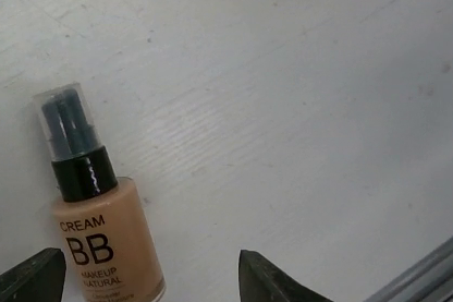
Is the metal rail at pixel 435,273 found on the right side of the jaws from the camera's view?
Answer:
yes
Along the approach direction, how far is the metal rail at pixel 435,273 past the fingertips in centimetres? Leave out the unit.
Answer:
6.8
